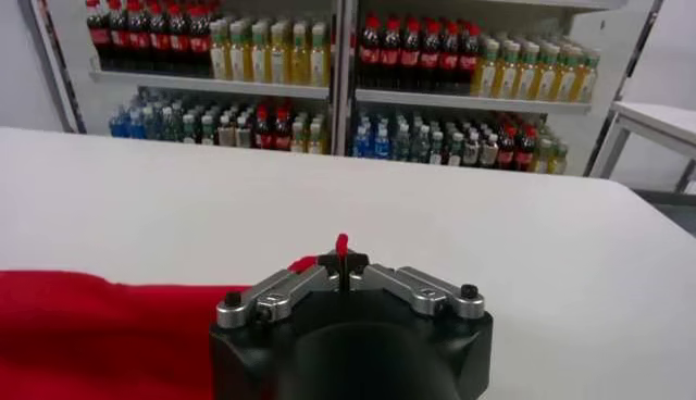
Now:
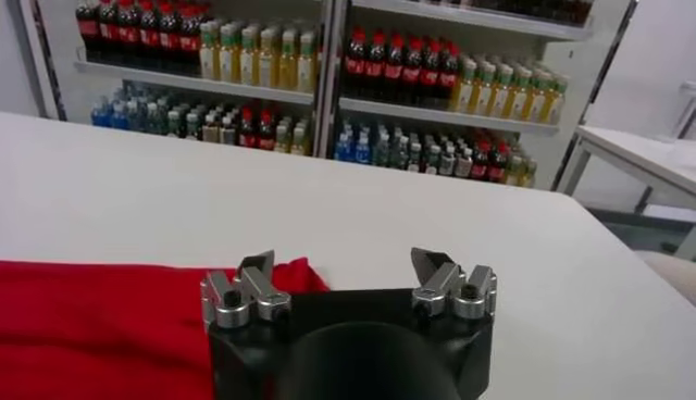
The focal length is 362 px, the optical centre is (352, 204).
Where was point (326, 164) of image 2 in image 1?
[343, 162]
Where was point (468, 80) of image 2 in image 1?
[490, 62]
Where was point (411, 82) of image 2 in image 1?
[430, 67]
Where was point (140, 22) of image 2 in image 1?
[150, 26]
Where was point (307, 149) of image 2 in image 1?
[324, 145]
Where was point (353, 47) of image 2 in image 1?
[367, 35]
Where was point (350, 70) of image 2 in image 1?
[365, 59]
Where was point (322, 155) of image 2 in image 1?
[340, 151]
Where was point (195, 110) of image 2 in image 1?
[210, 112]
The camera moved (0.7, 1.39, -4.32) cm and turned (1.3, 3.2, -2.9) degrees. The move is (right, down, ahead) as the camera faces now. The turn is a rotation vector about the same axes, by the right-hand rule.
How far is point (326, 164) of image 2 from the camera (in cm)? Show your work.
Same point in image 1: (343, 162)
Lens distortion: small
Corrected for the turn = (343, 162) rotated by (-1.3, -3.2, 2.9) degrees = (325, 169)
Disparity in y = 169 − 164 = 5 px, too small to triangulate
Depth ≈ 63.5 cm
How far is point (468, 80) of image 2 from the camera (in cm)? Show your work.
Same point in image 1: (490, 62)
Lens distortion: small
Corrected for the turn = (490, 62) rotated by (-1.3, -3.2, 2.9) degrees = (473, 81)
Disparity in x = 473 − 468 = 5 px, too small to triangulate
Depth ≈ 136.6 cm
